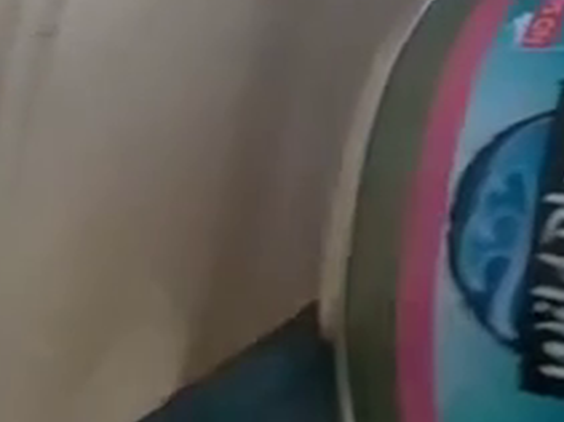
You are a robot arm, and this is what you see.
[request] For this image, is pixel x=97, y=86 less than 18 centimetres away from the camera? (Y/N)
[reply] Y
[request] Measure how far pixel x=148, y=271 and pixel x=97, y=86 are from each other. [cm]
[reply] The direct distance between pixel x=148, y=271 and pixel x=97, y=86 works out to 2.9 centimetres.
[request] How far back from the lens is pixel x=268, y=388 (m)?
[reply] Pixel x=268, y=388 is at a depth of 0.081 metres.
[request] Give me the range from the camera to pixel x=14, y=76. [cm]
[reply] Relative to the camera, pixel x=14, y=76 sits at a depth of 12.7 centimetres.
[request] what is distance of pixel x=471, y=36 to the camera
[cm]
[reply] The z-distance from the camera to pixel x=471, y=36 is 9.4 centimetres.
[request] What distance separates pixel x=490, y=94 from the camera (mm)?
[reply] In camera coordinates, pixel x=490, y=94 has a depth of 89 millimetres.
